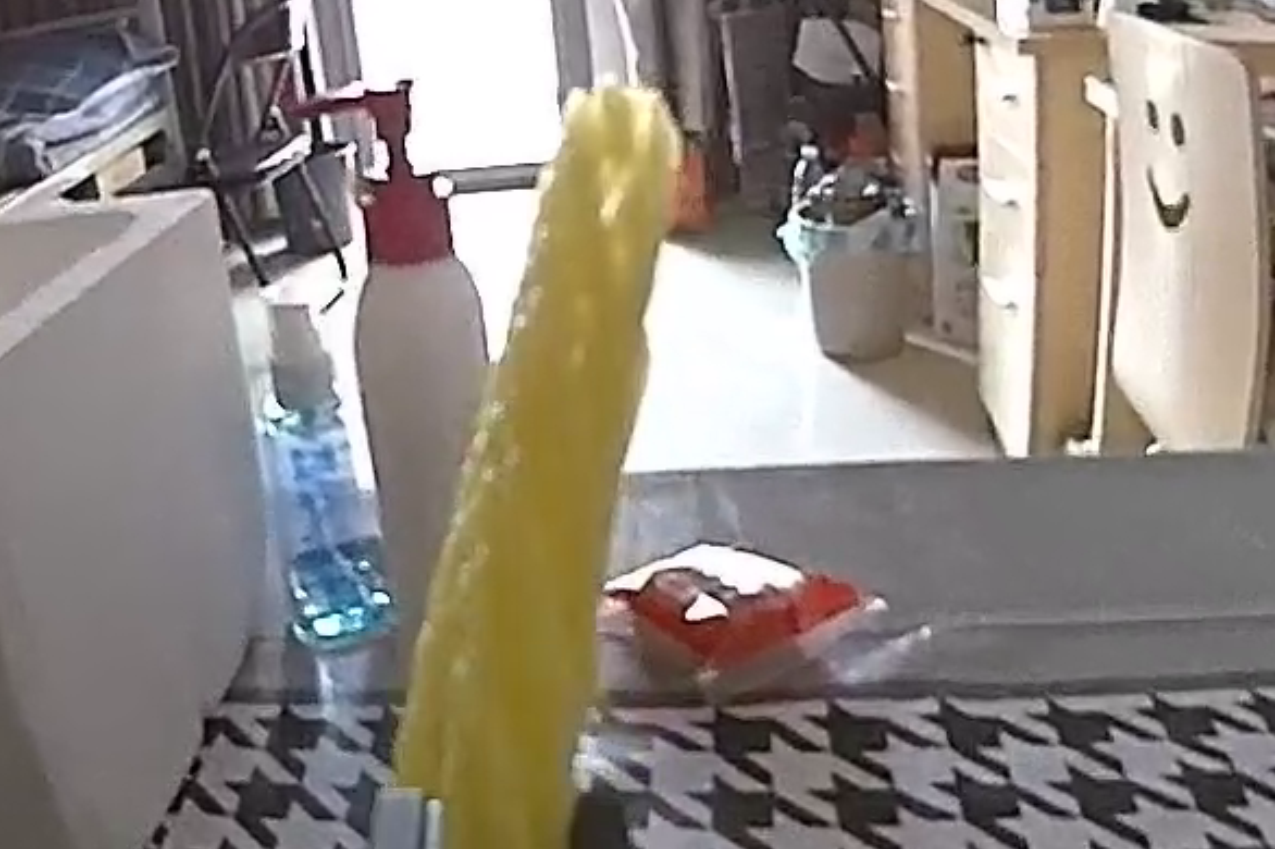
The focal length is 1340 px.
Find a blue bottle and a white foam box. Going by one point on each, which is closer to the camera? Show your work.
Blue bottle: at (316, 495), depth ≈ 45.3 cm
White foam box: at (3, 416), depth ≈ 31.1 cm
Comparison: 31.1 < 45.3
Closer: white foam box
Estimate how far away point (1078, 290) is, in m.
1.751
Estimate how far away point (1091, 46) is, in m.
1.614
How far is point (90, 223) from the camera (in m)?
0.429
